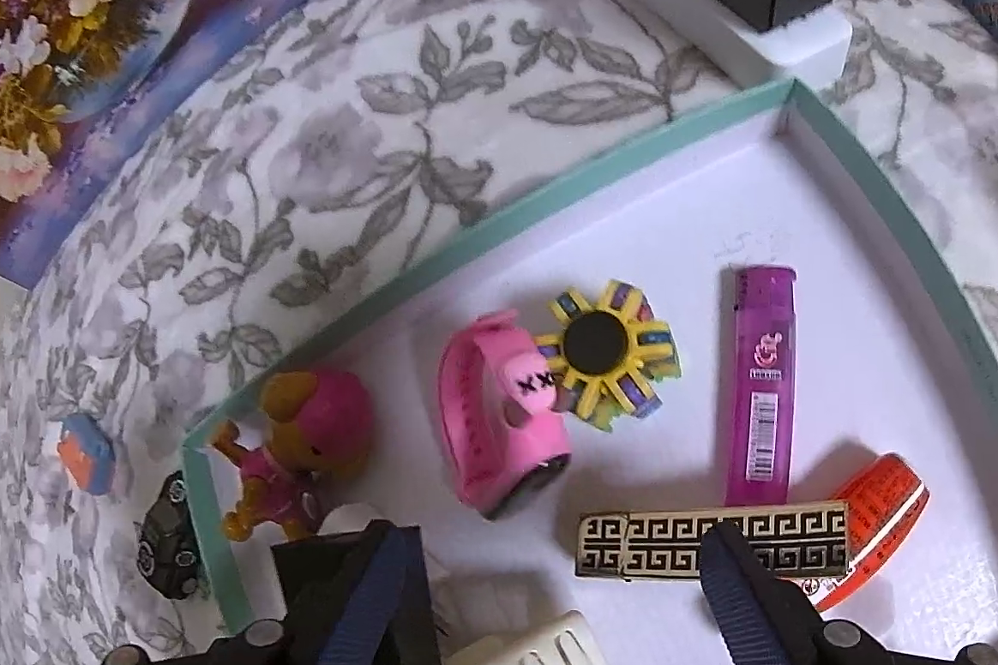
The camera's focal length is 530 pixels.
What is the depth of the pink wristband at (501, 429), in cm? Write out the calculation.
Real size ≈ 5.0 cm
Endpoints: (472, 321), (519, 496)
Size in the image = sqrt((519 - 472)^2 + (496 - 321)^2) = 181 px
Depth = focal length * real size / size in the image = 530 * 5.0 / 181 = 14.6 cm
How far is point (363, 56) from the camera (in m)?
0.237
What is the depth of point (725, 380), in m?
0.166
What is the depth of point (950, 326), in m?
0.132
